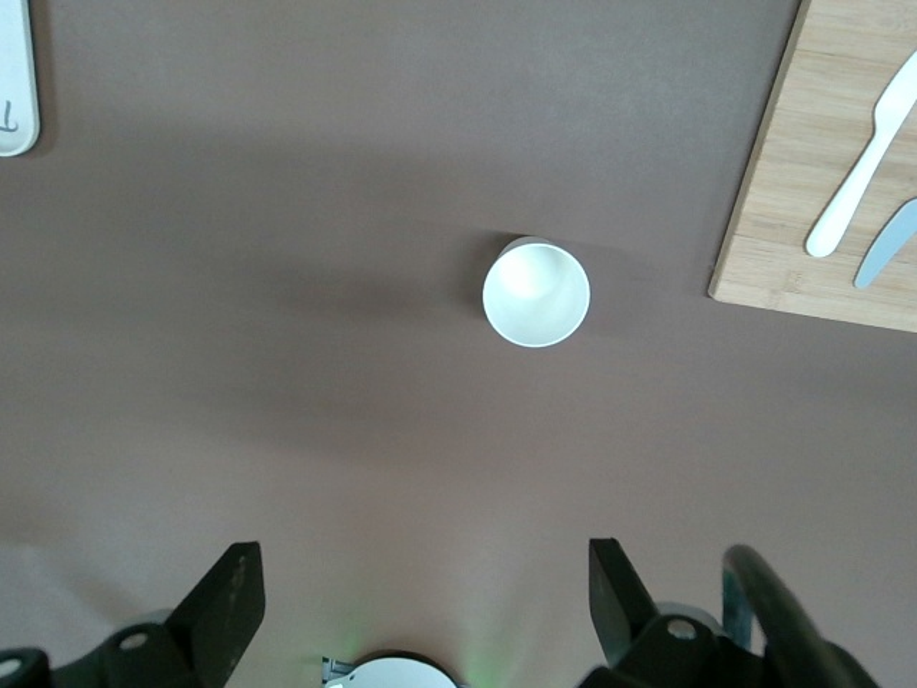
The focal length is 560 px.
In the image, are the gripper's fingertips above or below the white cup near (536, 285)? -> Below.
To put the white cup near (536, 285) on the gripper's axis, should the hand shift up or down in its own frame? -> Up.
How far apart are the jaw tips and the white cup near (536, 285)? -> 12.7 inches.
